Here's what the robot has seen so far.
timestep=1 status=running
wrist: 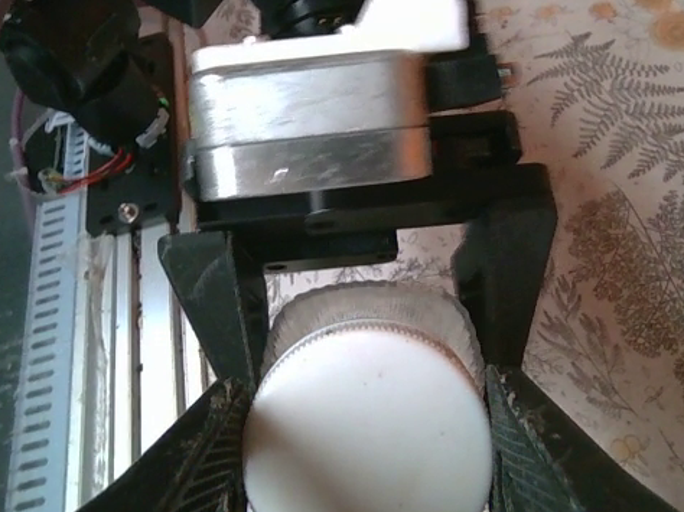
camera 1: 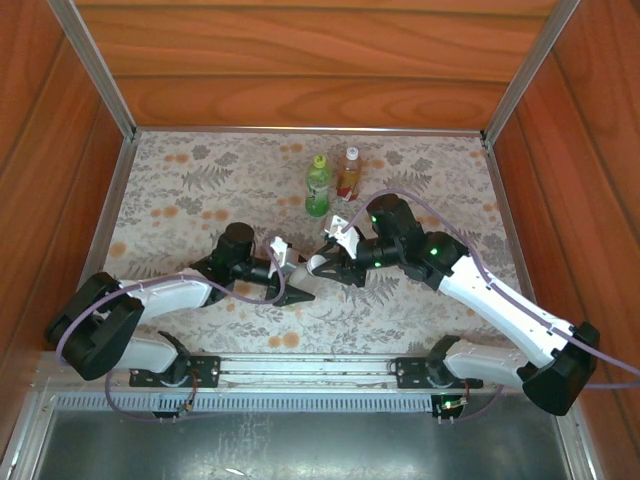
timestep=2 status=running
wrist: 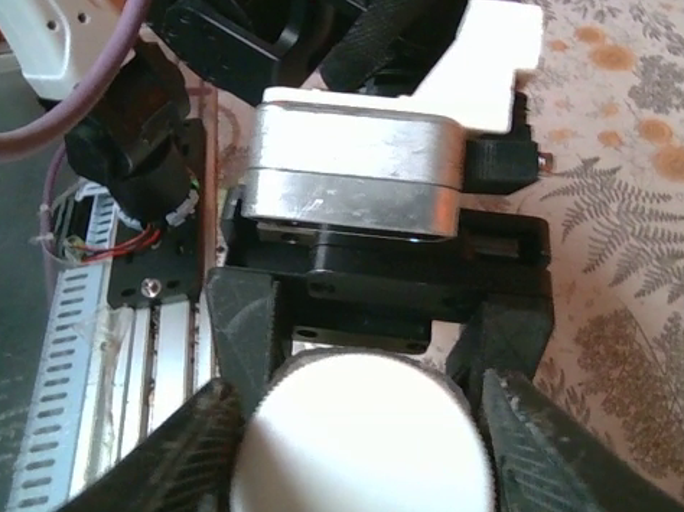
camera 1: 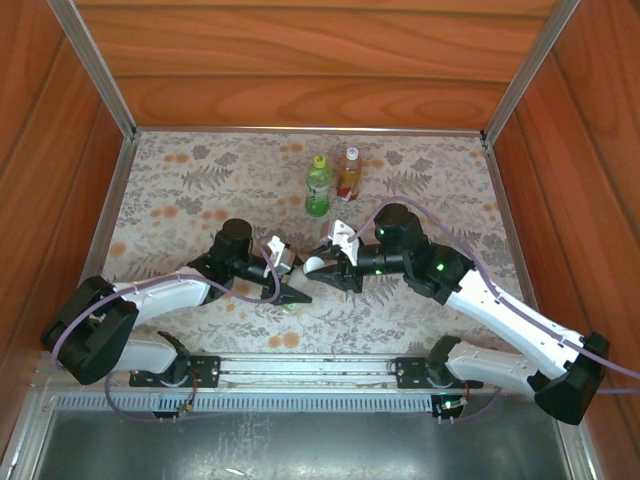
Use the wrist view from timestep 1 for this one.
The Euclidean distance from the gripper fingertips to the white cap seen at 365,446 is 10 mm.
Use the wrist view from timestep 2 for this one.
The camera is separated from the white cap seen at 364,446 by 82 mm.
